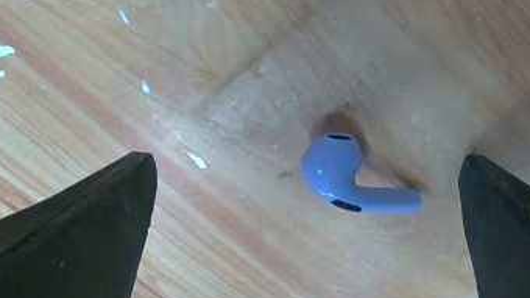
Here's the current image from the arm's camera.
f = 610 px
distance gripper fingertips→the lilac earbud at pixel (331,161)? 7 millimetres.
